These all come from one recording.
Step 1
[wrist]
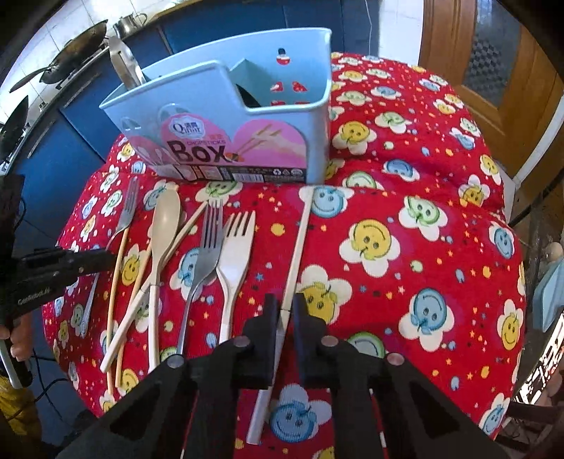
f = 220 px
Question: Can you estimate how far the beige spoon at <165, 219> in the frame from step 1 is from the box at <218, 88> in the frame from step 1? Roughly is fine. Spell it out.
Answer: Four inches.

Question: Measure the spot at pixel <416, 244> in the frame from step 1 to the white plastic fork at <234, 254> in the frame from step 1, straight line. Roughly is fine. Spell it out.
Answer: Five inches.

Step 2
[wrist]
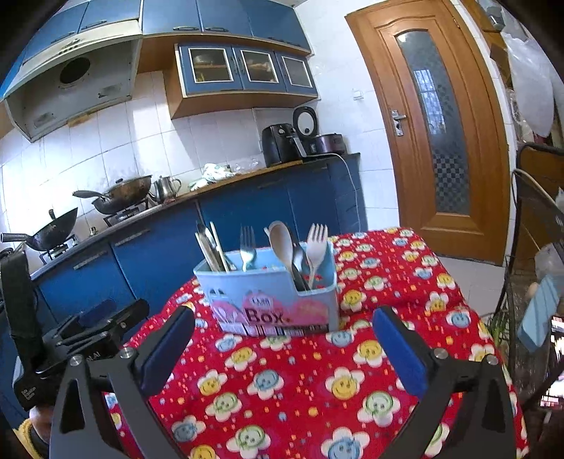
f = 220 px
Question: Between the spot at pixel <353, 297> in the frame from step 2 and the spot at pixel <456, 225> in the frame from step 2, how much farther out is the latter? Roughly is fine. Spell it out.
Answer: Thirty-one inches.

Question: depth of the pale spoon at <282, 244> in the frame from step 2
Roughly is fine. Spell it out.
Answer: Eleven inches.

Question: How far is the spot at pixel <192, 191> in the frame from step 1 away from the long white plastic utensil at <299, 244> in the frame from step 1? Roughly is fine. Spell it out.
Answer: Four inches.

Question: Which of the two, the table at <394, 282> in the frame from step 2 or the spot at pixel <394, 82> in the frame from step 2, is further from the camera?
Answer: The spot at pixel <394, 82> in the frame from step 2.

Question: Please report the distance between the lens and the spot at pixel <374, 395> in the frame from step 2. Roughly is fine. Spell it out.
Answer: Six inches.

